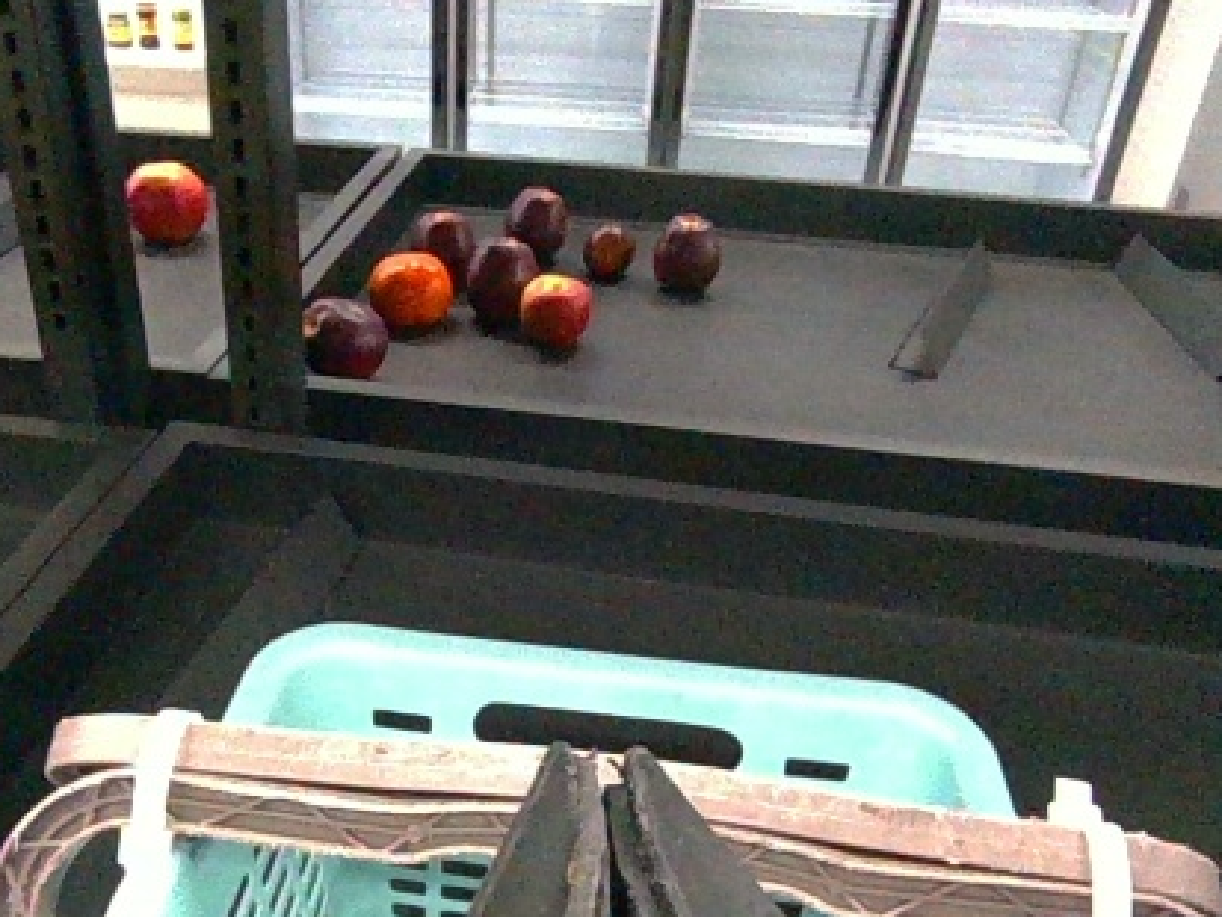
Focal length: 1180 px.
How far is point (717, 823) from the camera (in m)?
0.251
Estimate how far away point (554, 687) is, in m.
0.471
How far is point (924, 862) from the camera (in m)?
0.250
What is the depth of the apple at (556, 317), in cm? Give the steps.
True size ≈ 7.7 cm
Edges: (556, 276), (556, 350)
Size in the image = 350 − 276 = 74 px
Distance from the camera = focal length × true size / size in the image = 1180 × 7.7 / 74 = 122.8 cm
